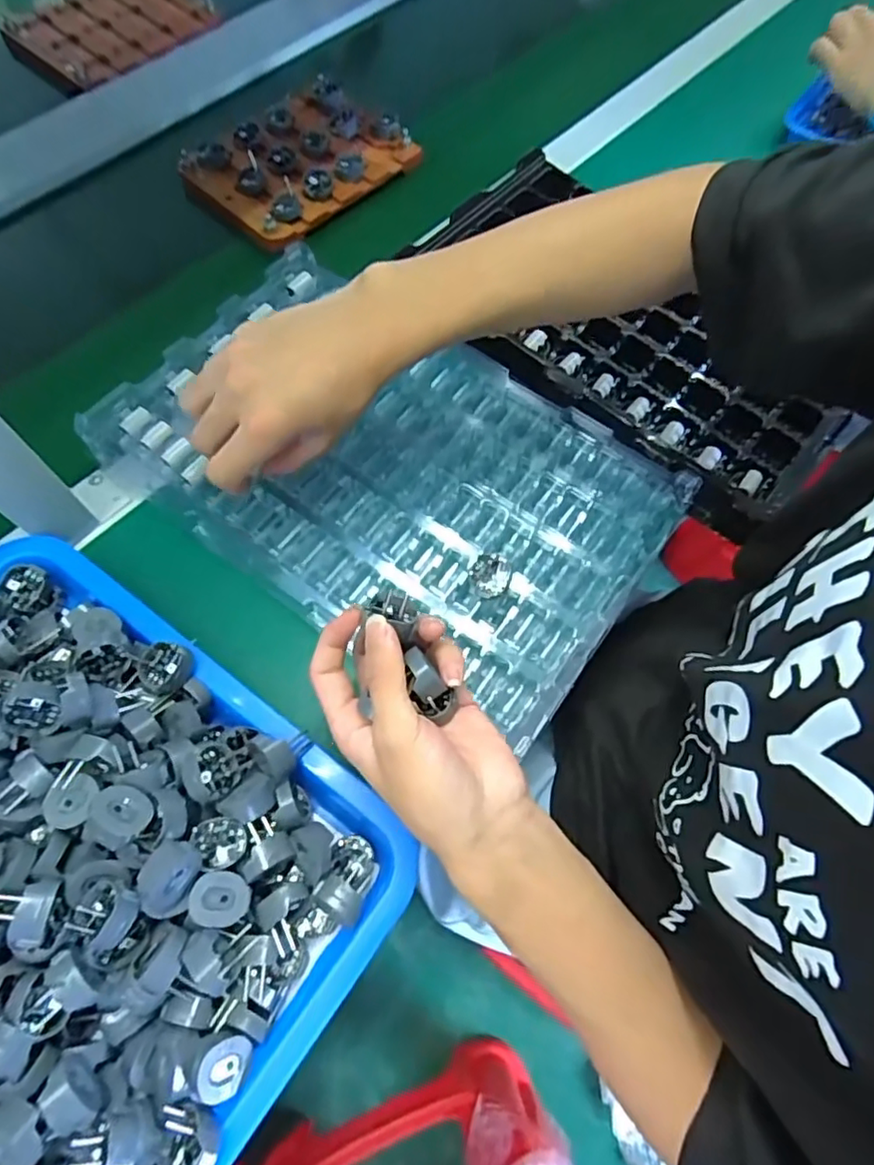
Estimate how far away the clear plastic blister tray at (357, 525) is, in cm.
43.8
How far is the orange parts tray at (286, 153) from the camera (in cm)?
59.7
